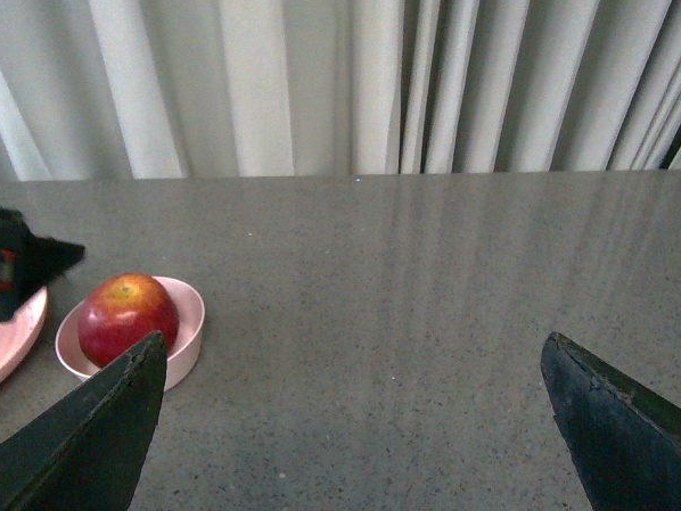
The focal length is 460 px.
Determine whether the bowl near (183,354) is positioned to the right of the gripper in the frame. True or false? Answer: False
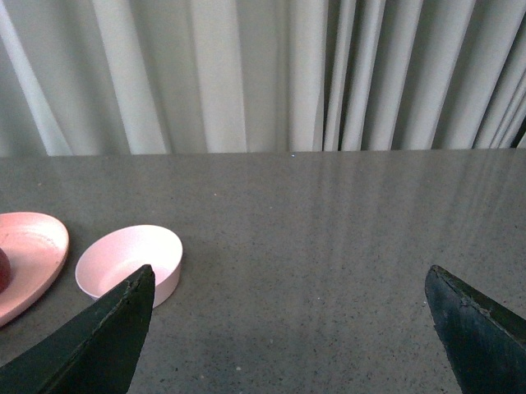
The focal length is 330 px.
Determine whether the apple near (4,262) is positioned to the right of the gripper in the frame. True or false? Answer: False
